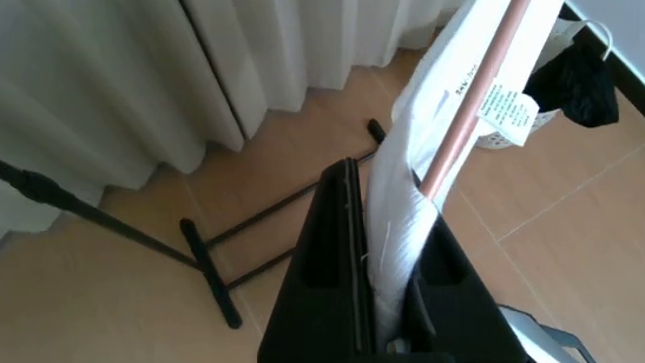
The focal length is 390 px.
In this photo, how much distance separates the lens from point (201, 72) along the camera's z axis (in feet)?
3.26

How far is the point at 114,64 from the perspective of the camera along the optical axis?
2.749 ft

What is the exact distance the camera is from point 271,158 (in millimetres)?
1413

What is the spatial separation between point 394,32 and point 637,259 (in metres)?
1.14

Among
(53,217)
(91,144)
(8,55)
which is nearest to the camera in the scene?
(8,55)

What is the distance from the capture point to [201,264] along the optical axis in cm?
125.8

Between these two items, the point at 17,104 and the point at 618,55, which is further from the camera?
the point at 618,55

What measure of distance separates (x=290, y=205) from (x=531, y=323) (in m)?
0.81

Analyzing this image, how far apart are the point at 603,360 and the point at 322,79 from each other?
1309 millimetres

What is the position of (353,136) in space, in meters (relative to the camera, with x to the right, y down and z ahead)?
(0.115, -0.170, 1.435)

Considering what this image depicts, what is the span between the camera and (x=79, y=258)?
52.30 inches

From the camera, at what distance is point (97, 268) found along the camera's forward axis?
51.72 inches

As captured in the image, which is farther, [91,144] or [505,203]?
[505,203]

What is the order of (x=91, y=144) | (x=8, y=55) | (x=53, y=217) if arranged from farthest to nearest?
(x=53, y=217) > (x=91, y=144) > (x=8, y=55)

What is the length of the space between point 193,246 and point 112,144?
0.41 metres

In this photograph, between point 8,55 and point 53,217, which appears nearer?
point 8,55

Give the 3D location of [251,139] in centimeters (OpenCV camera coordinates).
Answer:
(-26.4, -15.6, 144.3)

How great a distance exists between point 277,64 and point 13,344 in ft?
4.00

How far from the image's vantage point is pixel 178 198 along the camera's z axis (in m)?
1.37

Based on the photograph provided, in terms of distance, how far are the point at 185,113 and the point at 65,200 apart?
675mm

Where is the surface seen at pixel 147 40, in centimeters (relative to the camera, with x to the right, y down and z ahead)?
(-39.3, -31.8, 88.0)

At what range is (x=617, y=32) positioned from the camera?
1.57 m

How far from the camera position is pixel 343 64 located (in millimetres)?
1341
